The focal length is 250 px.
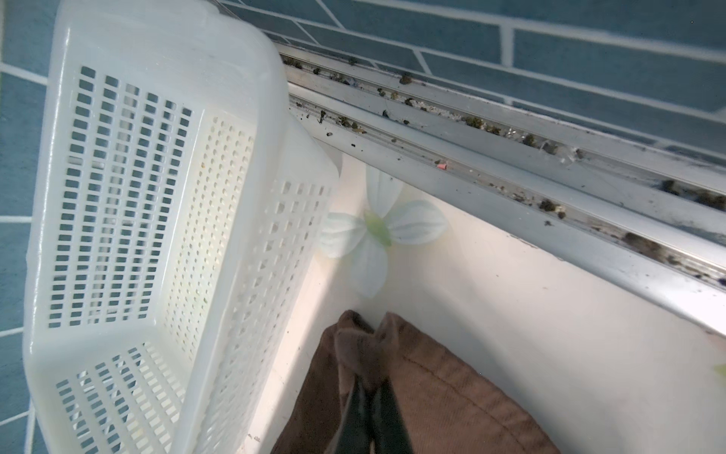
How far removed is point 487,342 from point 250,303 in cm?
14.4

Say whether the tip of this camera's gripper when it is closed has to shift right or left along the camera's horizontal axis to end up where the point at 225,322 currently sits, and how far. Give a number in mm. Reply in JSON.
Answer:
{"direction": "left", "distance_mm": 62}

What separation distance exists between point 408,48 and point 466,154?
8.0 centimetres

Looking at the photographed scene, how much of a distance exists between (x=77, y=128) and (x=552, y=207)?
369 mm

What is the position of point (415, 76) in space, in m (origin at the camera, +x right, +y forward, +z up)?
(0.042, 0.218, 0.125)

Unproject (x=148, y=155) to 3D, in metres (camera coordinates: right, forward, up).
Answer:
(-0.219, 0.256, 0.073)

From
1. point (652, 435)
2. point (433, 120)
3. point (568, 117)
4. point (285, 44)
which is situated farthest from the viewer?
point (285, 44)

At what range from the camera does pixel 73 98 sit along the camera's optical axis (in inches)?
8.05

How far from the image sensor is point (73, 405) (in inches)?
9.78

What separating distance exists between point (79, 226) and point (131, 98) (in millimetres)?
123

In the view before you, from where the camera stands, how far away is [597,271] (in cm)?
14.0

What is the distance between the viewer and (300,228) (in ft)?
0.542

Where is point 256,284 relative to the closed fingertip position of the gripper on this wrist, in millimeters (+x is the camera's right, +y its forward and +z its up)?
(-58, 42, 25)

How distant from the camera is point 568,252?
5.81 inches

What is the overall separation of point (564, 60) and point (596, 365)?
0.477ft

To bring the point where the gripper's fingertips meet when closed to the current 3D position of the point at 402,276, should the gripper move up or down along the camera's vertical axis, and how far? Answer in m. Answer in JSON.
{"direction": "up", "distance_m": 0.021}

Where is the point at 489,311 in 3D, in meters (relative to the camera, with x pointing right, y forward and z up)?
(0.077, 0.159, -0.046)

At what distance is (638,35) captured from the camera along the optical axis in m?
0.089

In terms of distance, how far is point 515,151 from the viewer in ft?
0.593

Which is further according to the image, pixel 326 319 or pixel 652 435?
pixel 326 319

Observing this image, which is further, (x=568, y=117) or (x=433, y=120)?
(x=433, y=120)

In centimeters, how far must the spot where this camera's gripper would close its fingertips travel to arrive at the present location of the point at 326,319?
12.8

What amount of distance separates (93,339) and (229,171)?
24.0 centimetres

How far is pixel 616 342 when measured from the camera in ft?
0.433

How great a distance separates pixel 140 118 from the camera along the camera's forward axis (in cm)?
24.2

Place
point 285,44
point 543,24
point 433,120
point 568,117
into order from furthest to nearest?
point 285,44
point 433,120
point 568,117
point 543,24

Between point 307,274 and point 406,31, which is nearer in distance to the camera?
point 406,31
